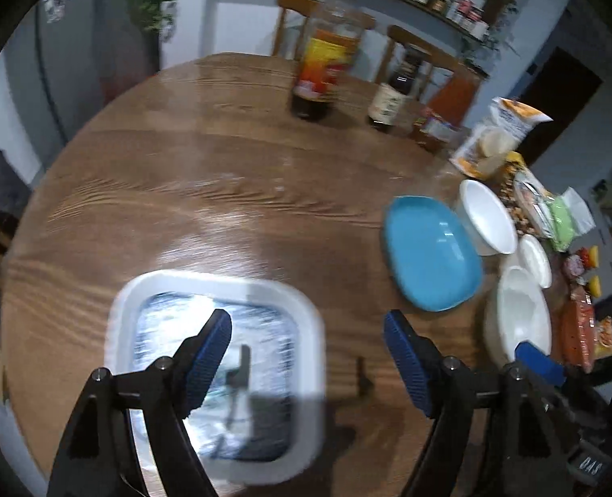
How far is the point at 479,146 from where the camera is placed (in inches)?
12.72

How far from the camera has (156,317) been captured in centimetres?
16.2

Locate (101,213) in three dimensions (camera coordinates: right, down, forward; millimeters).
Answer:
(-211, -36, 187)

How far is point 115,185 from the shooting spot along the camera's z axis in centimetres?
20.5

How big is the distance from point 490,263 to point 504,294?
78 mm

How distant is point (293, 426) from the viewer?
0.148 metres

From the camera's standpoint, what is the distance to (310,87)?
0.884 ft

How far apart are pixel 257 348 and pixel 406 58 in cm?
38.9

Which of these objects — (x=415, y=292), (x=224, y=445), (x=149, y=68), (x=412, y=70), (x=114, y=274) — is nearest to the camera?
(x=224, y=445)

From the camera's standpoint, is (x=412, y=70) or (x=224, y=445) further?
(x=412, y=70)

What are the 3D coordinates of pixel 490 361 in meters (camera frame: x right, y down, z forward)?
(0.224, 0.137, 0.214)

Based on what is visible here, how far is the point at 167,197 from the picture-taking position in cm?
21.4

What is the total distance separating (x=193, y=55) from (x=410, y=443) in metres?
1.517

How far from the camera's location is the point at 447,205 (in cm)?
31.6

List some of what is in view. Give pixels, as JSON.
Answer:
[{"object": "square patterned plate", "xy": [213, 372]}]

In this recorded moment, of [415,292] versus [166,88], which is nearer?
[415,292]

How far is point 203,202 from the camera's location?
222 millimetres

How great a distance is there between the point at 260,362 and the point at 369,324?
0.099 metres
